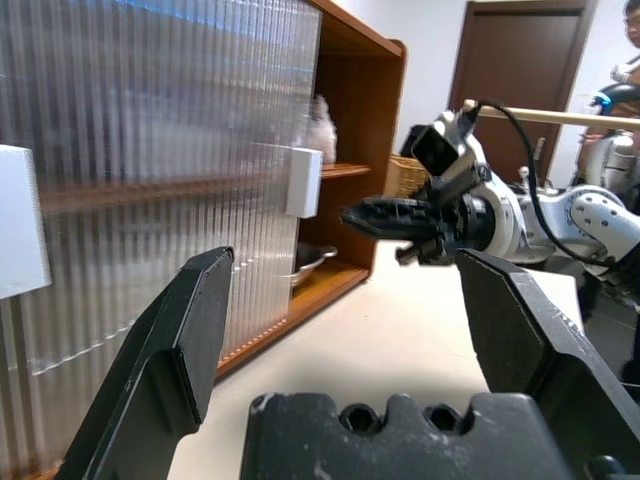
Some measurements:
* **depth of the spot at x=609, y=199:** 33.3cm
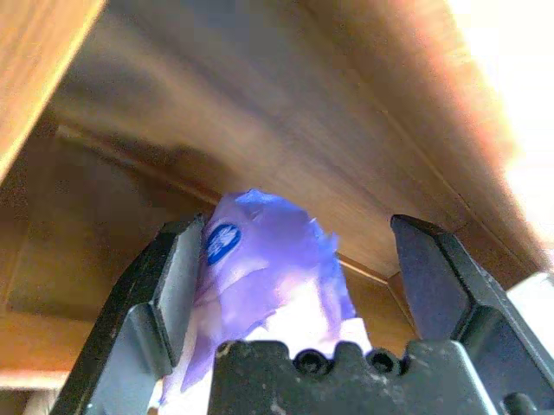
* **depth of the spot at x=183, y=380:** 9.0cm
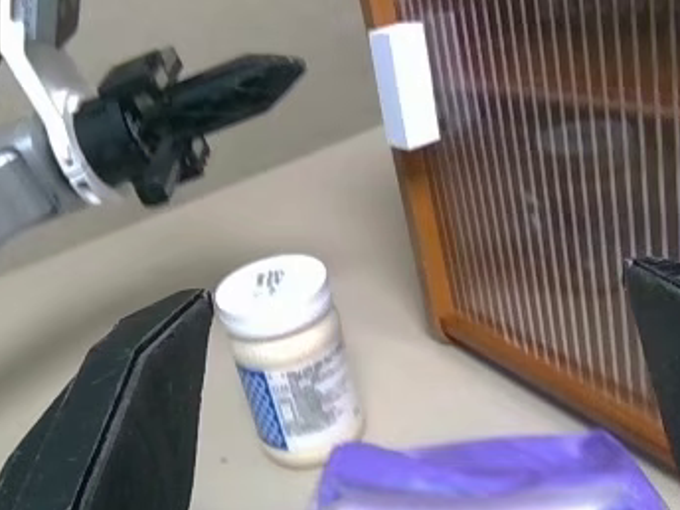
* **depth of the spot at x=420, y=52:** 36.3cm
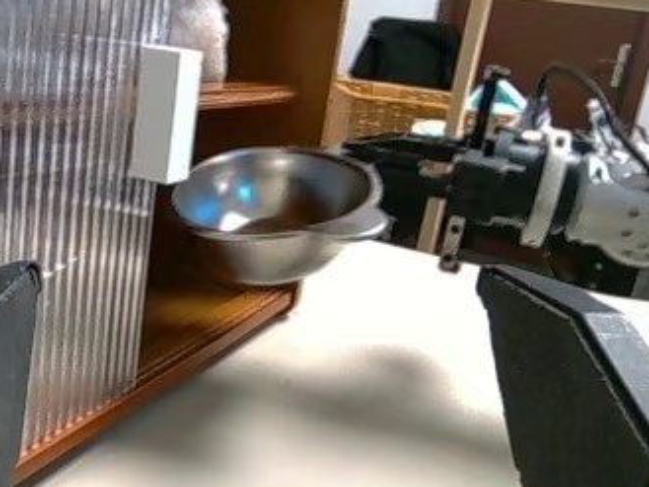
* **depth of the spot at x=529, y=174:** 46.7cm
